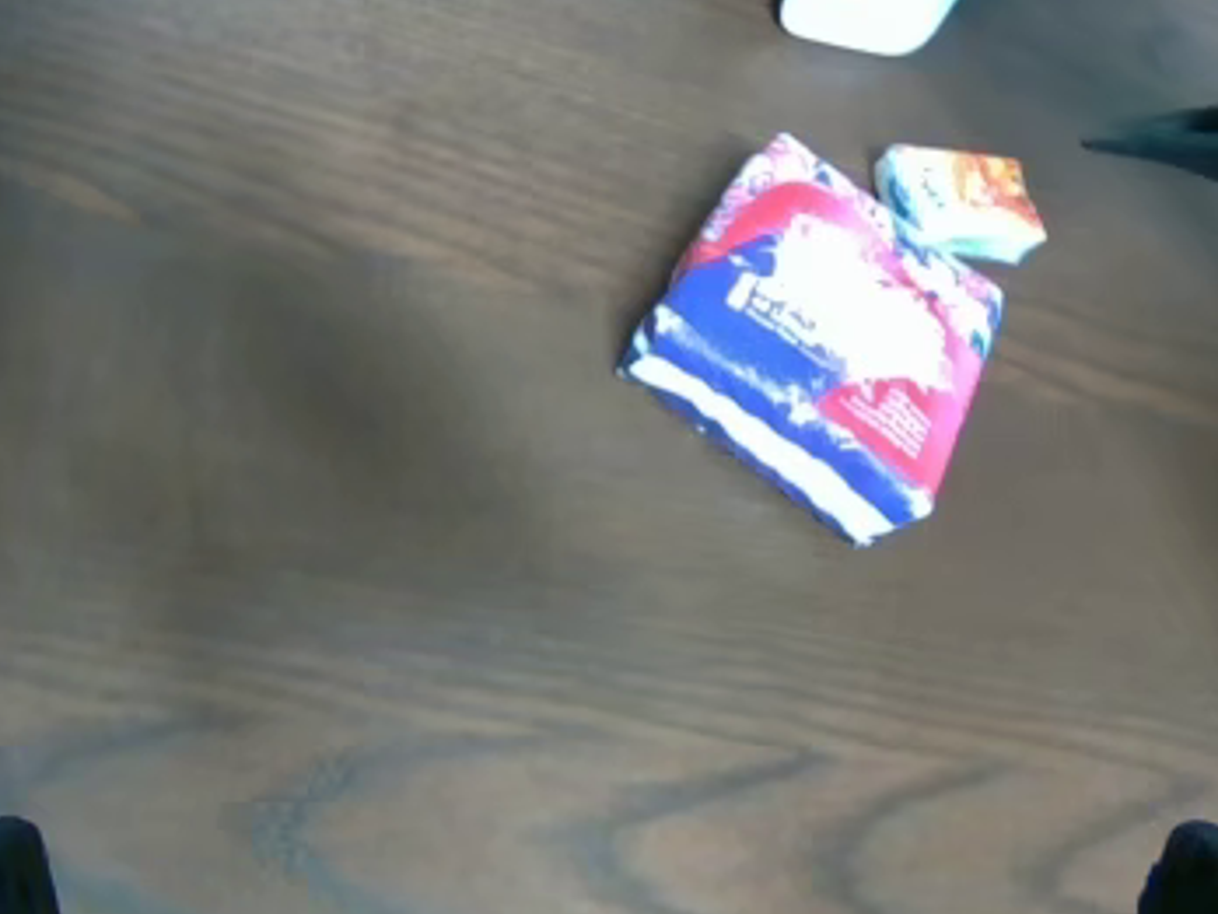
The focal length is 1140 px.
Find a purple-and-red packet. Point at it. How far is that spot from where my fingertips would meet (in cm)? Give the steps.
Where the fingertips would meet: at (582, 884), depth ~ 9.5 cm
Purple-and-red packet: at (817, 327), depth ~ 46.4 cm
Ahead = object depth - fingertip depth = 46.4 - 9.5 = 36.9 cm
Right of the fingertips ~ 9.2 cm
Down from the fingertips ~ -9.7 cm
Distance = sqrt(ahead**2 + right**2 + down**2) = sqrt(36.9**2 + 9.2**2 + (-9.7)**2) = 39.2 cm
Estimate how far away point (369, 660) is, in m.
0.400
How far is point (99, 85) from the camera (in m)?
0.436
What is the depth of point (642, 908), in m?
0.405
